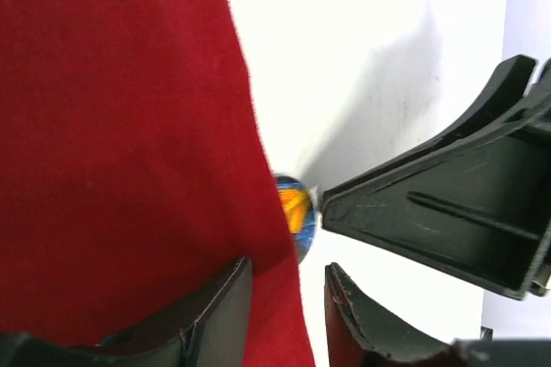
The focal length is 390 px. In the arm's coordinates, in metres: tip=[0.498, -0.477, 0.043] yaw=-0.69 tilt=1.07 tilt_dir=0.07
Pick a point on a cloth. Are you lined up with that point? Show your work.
Cloth: at (132, 185)
Where the gripper would land if lowered vertically: (263, 262)
Gap right in the image: about -0.053 m
Gap up in the image: about 0.037 m
Image right, in the arm's axes = (cos(yaw), sin(yaw)) = (cos(-0.69), sin(-0.69)) = (0.771, -0.637)
Image up, in the arm's axes = (-sin(yaw), cos(yaw)) = (0.637, 0.771)
Move = gap right * image right + gap up * image up = -0.053 * (0.771, -0.637) + 0.037 * (0.637, 0.771) = (-0.017, 0.062) m
Goal = tip + move = (0.498, -0.477) + (-0.017, 0.062) = (0.481, -0.415) m
Distance to move = sqrt((-0.017)^2 + 0.062^2) = 0.064 m
Lined up (within 0.02 m)? 0.064 >= 0.02, so no
